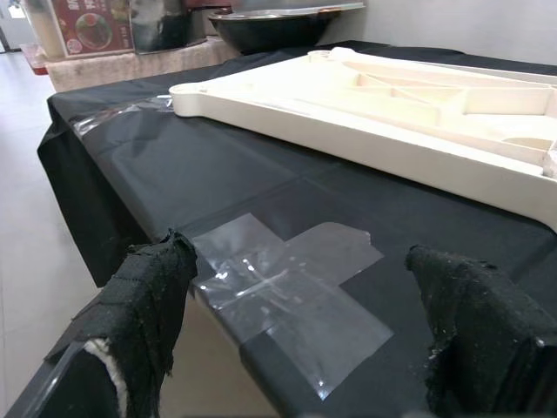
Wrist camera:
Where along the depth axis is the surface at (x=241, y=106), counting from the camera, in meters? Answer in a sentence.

The estimated depth of the surface at (x=241, y=106) from the camera is 0.429 m.

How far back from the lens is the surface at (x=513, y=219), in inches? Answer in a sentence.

The estimated depth of the surface at (x=513, y=219) from the camera is 10.4 in.

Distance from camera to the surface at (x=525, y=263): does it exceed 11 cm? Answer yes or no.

yes

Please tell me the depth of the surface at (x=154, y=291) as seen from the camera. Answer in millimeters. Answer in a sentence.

The surface at (x=154, y=291) appears at a camera distance of 75 mm.

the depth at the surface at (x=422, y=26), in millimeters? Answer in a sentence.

In this image, the depth of the surface at (x=422, y=26) is roughly 821 mm.

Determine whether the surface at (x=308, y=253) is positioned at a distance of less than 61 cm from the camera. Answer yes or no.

yes

